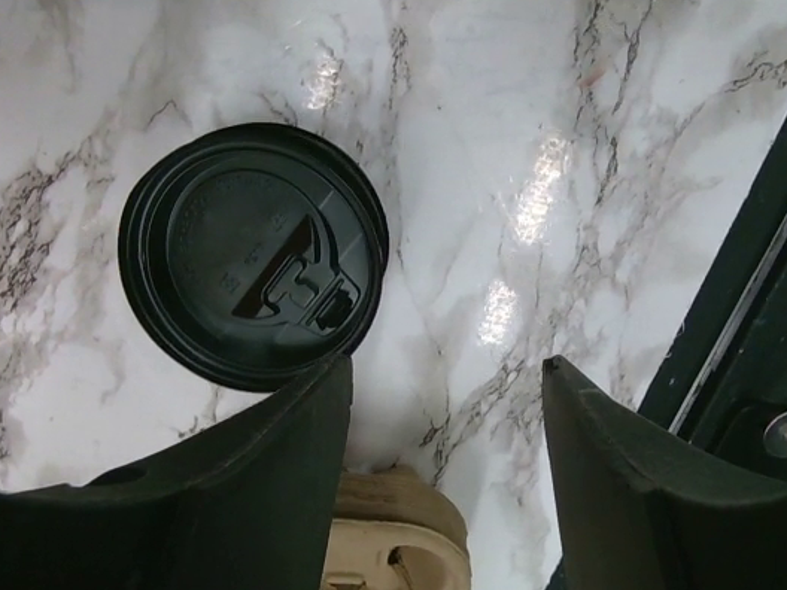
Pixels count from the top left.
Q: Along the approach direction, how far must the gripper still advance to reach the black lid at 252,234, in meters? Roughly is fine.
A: Estimated 0.07 m.
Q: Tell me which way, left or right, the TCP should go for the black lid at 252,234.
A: My answer: left.
